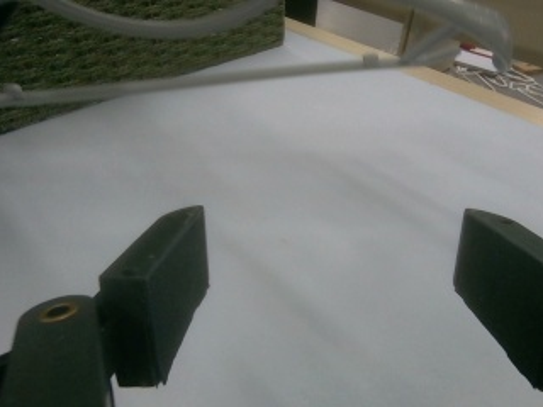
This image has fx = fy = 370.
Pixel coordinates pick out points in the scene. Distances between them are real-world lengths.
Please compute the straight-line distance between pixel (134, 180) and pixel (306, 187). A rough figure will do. 132 mm
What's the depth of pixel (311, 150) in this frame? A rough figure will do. 322 mm
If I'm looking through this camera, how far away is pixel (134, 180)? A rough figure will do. 291 mm
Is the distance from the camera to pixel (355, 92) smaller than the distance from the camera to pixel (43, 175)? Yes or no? no
